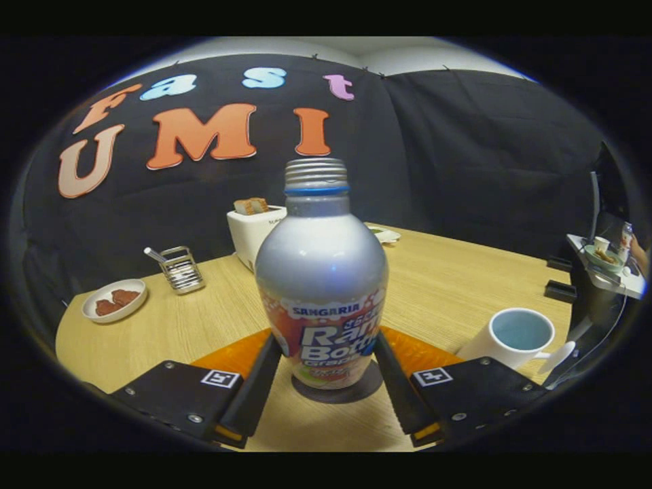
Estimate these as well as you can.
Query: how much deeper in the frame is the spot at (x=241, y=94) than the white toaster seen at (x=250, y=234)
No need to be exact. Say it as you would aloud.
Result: Seventy millimetres
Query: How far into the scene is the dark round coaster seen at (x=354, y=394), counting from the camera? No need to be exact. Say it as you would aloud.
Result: One hundred forty-seven millimetres
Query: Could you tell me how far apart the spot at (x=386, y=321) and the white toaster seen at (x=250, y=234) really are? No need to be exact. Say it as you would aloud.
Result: Two hundred ninety-four millimetres
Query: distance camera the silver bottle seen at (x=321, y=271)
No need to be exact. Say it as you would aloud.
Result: Eighty millimetres
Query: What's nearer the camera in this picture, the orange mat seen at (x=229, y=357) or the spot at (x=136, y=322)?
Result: The orange mat seen at (x=229, y=357)
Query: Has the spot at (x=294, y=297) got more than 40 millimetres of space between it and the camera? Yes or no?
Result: Yes
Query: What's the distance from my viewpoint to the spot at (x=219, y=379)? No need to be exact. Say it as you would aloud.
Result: Sixty-three millimetres
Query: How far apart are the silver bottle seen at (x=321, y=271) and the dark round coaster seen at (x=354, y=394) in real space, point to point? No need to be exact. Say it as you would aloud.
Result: One hundred fifty-three millimetres
